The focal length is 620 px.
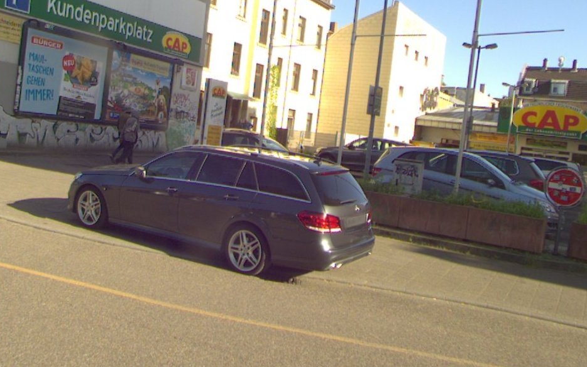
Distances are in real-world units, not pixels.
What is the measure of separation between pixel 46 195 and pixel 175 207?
15.4ft

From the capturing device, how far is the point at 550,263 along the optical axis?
409 inches

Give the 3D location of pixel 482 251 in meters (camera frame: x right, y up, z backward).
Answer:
(3.15, -1.08, -10.79)

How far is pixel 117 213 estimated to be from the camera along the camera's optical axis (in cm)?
900

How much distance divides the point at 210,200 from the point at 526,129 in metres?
46.6

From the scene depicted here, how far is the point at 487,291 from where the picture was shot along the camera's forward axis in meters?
8.70

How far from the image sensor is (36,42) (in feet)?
61.9

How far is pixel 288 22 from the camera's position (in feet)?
146

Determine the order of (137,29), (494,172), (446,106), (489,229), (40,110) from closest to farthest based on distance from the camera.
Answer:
(489,229) < (494,172) < (40,110) < (137,29) < (446,106)

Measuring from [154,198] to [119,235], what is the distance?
99 cm

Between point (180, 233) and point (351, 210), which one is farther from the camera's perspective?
point (180, 233)

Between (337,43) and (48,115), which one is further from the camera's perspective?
(337,43)

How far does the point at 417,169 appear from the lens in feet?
43.6

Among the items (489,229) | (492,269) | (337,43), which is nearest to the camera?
(492,269)

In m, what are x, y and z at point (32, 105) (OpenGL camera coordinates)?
(-8.32, 2.40, -19.13)

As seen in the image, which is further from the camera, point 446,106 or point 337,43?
point 446,106

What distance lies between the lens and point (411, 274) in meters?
9.11

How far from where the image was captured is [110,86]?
22.1m

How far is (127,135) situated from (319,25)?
33.4 metres

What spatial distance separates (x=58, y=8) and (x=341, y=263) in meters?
15.6

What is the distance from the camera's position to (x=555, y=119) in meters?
49.3

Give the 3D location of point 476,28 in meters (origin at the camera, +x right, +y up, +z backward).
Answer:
(3.42, 2.82, -11.78)

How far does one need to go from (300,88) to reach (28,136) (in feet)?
99.0
